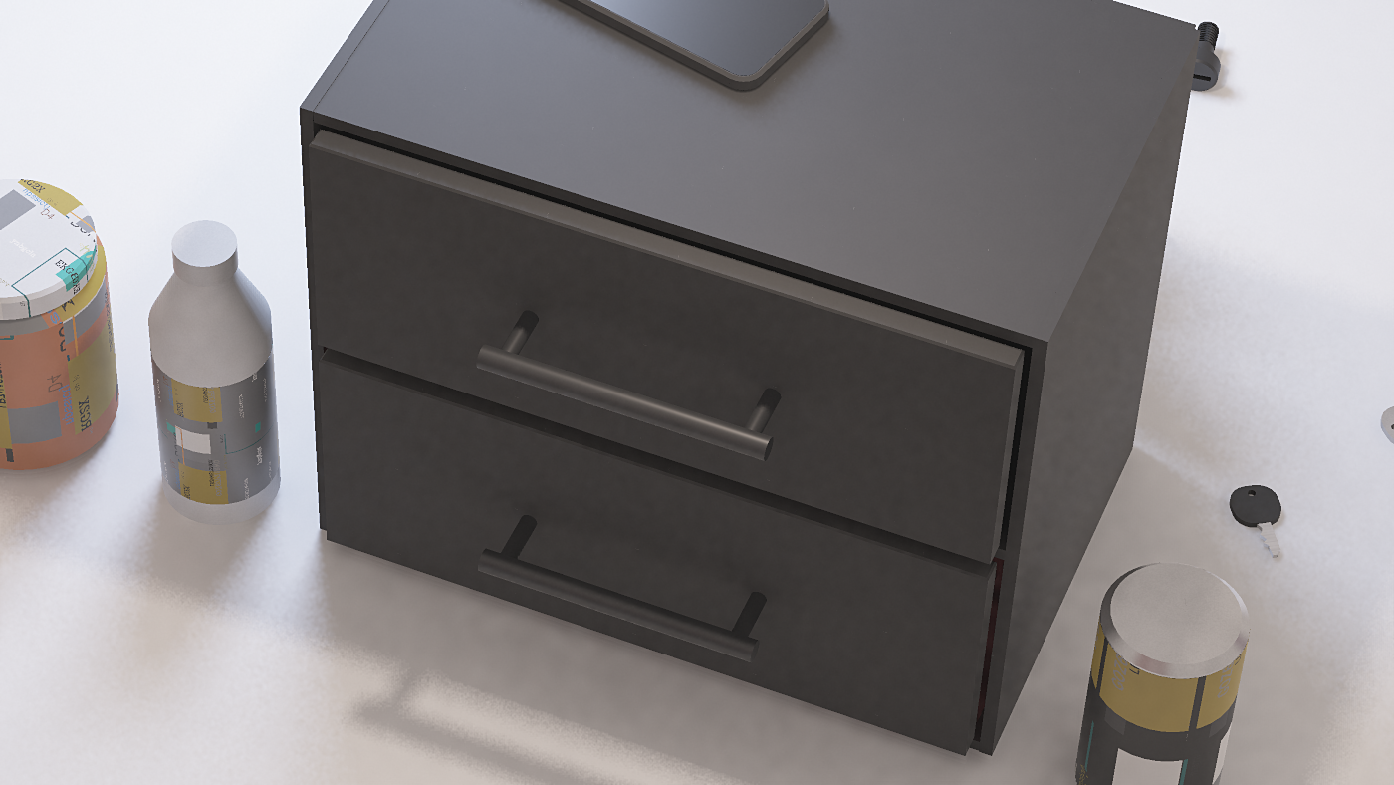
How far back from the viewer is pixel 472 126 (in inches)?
72.53

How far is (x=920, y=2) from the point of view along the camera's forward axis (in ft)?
6.25

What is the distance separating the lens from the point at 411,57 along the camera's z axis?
1870 millimetres

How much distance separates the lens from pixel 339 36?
2287 millimetres

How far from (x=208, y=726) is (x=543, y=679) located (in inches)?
6.18

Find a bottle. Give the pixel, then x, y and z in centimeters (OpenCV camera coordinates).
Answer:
(214, 382), at (-22.4, -0.5, 197.6)

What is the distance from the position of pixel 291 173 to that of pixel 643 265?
44.8cm

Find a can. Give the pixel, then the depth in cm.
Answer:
(1163, 678), 185.6 cm

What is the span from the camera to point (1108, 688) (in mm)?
1884

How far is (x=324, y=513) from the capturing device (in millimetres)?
2042

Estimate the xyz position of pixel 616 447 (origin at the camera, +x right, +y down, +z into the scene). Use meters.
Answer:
(-0.036, 0.025, 1.913)

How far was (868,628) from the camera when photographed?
1922 millimetres

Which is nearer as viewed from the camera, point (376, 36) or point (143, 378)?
point (376, 36)

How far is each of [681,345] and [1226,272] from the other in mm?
450

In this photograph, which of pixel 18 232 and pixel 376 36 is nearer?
pixel 376 36

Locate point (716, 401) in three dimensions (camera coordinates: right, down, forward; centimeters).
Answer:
(0.8, 0.4, 185.6)

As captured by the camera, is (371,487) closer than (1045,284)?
No

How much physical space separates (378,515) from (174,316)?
0.14 m

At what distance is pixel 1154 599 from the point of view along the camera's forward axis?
187.9 centimetres
